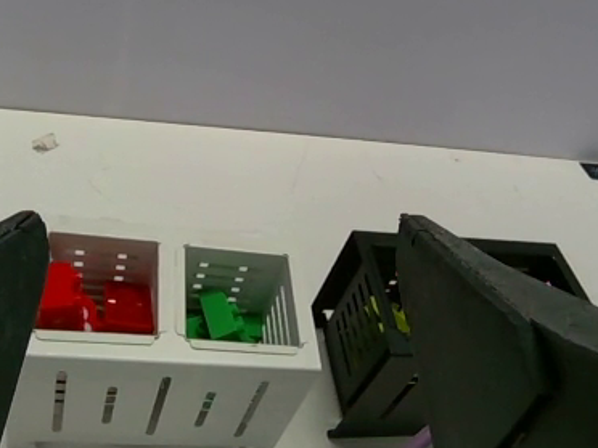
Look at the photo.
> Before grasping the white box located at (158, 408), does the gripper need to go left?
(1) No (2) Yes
2
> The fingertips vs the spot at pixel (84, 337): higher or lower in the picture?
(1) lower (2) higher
2
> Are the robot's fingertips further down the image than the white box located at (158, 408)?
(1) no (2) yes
1
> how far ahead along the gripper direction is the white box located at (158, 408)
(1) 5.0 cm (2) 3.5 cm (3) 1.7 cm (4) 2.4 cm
1
